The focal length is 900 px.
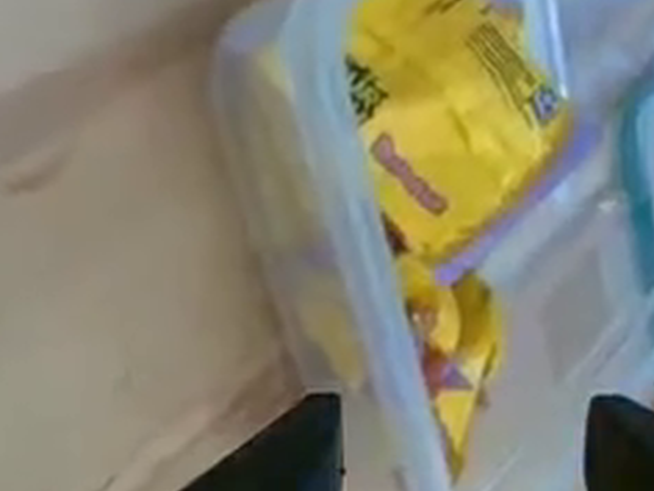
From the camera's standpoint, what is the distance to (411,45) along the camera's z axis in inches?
9.21

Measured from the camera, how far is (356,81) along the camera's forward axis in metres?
0.223

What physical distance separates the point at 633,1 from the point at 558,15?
0.214 ft

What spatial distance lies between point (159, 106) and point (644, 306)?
1.047 ft

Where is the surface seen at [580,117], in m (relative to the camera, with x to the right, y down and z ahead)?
(0.112, -0.056, 0.395)

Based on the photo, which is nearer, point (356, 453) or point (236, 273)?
point (236, 273)

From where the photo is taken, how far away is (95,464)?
0.774ft

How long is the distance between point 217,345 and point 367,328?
6.4 centimetres

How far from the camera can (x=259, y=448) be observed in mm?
88

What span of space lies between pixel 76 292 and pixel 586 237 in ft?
0.862

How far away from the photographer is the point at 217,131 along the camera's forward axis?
0.820 feet

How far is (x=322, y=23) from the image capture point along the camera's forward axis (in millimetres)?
201

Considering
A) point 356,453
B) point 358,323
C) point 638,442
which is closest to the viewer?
point 638,442

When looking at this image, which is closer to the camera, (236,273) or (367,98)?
(367,98)

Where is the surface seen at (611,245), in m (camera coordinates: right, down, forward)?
(0.139, 0.000, 0.433)

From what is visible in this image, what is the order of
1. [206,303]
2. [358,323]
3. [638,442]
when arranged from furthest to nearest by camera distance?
1. [206,303]
2. [358,323]
3. [638,442]

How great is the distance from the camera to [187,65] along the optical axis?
24.0cm

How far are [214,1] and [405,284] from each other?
0.092 meters

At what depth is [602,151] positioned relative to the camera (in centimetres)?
41.3

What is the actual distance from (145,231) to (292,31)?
0.070m

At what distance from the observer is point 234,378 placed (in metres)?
0.268

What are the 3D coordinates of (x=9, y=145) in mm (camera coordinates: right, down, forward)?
(-72, -23, 207)

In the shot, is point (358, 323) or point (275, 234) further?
point (275, 234)
